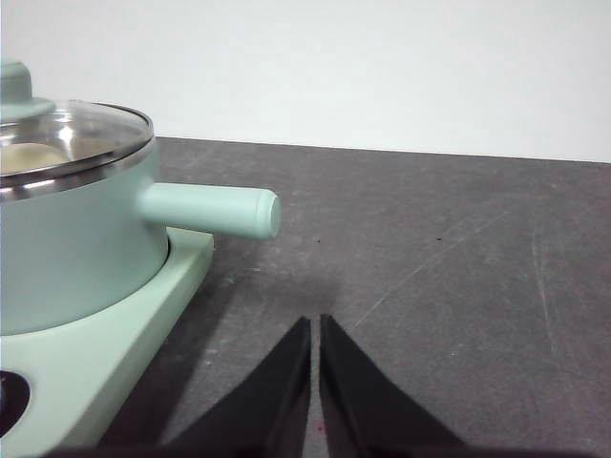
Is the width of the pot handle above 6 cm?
no
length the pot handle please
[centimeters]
8.5
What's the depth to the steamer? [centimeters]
23.4
